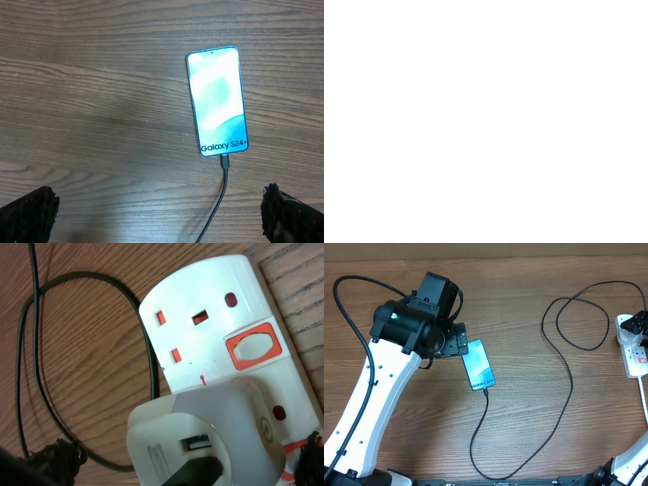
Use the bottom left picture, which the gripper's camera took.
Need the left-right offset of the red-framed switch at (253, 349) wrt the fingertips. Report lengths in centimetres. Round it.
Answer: Right: 3cm.
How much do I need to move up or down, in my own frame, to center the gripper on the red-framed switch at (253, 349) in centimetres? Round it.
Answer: Up: 4cm.
